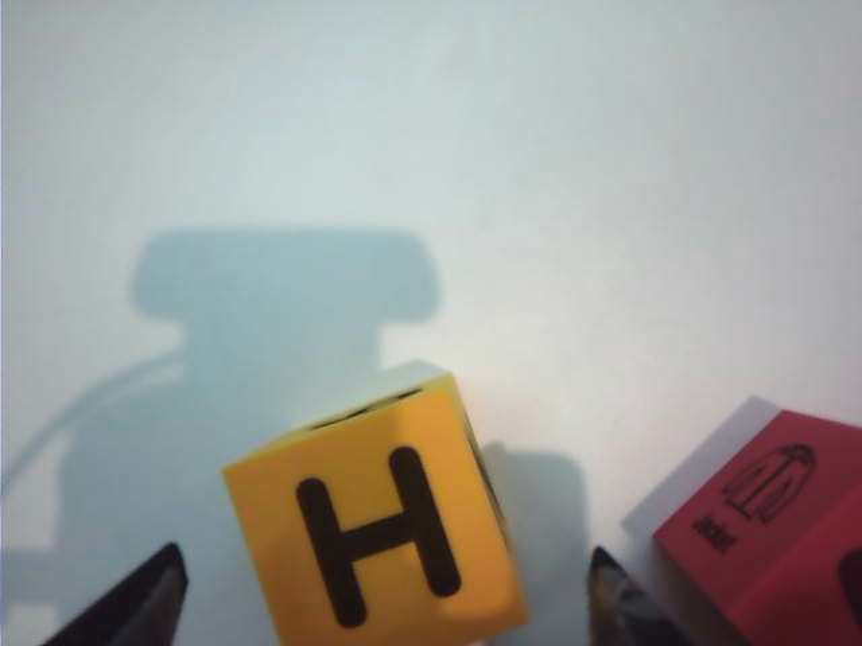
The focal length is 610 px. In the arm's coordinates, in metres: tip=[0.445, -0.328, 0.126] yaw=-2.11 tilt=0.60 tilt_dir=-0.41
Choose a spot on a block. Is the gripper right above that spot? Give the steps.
Block: pixel (768, 537)
Where the gripper would land: (408, 525)
Error right in the image ≈ 0.075 m
Error up in the image ≈ -0.003 m
Image right, in the arm's axes = (cos(yaw), sin(yaw)) = (cos(-2.11), sin(-2.11)) = (-0.513, -0.858)
Image up, in the arm's axes = (-sin(yaw), cos(yaw)) = (0.858, -0.513)
Move = error right × image right + error up × image up = 0.075 × (-0.513, -0.858) + (-0.003) × (0.858, -0.513) = (-0.041, -0.063) m
New position = tip + move = (0.445, -0.328) + (-0.041, -0.063) = (0.404, -0.391) m
Length of the move = √((-0.041)² + (-0.063)²) = 0.075 m
Lined up (within 0.02 m)? 0.075 ≥ 0.02, so no
